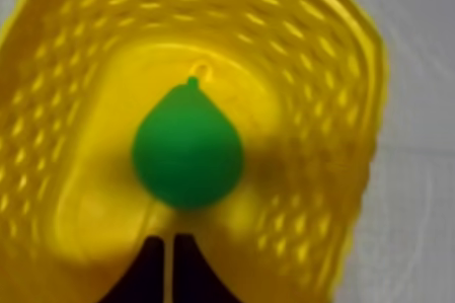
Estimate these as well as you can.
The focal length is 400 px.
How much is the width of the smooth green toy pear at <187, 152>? 2.8 inches wide.
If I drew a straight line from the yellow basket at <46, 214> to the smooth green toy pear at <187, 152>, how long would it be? About 3.8 inches apart.
